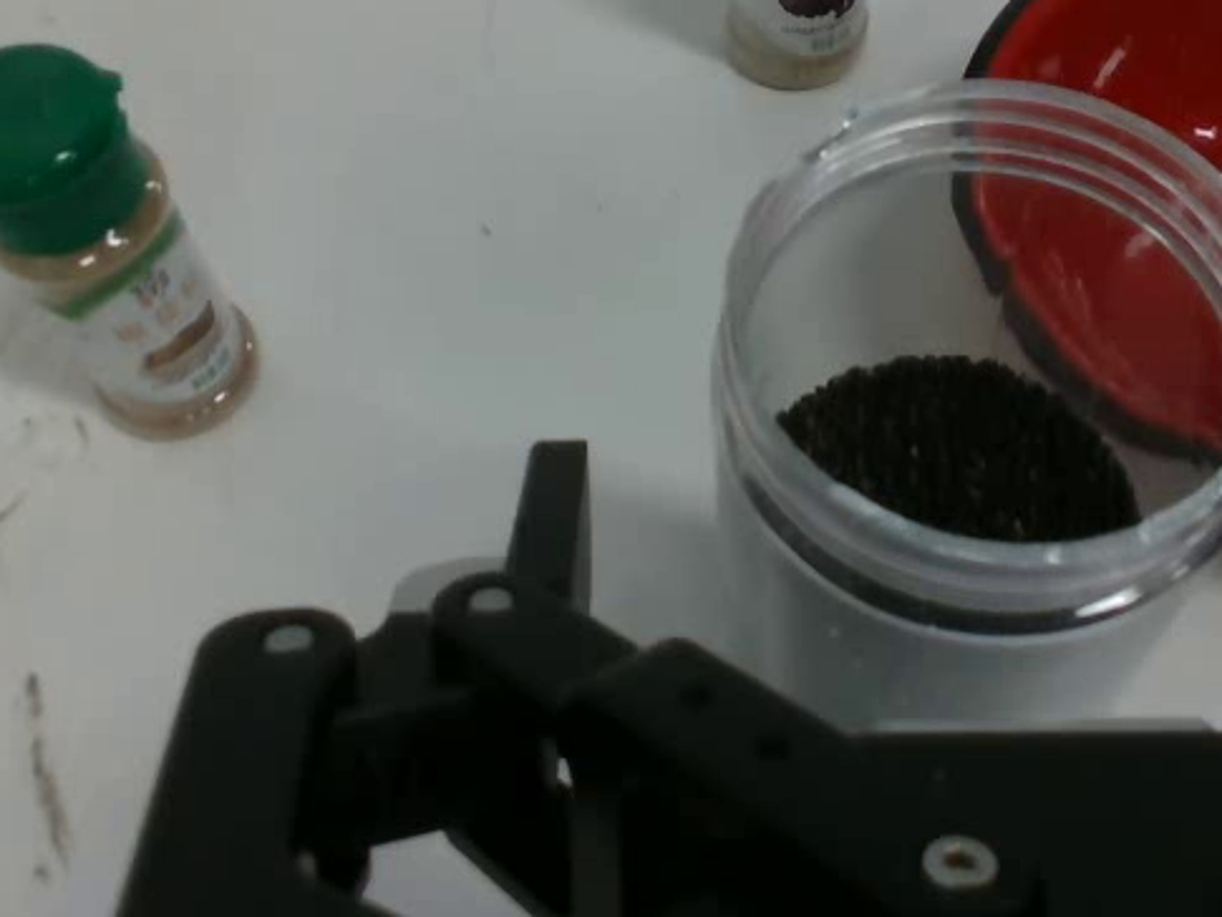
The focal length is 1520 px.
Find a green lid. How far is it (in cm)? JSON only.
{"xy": [26, 132], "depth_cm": 28.3}
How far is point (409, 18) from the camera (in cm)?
42.7
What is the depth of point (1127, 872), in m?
0.101
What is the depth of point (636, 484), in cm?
34.9
